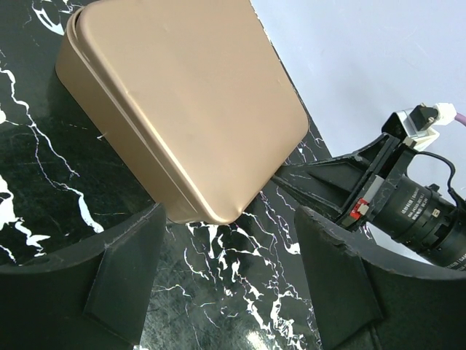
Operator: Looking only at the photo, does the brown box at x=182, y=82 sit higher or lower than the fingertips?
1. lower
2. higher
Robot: 2
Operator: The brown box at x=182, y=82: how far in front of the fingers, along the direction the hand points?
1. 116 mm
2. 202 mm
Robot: 1
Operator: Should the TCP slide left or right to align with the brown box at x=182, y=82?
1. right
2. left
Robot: 2
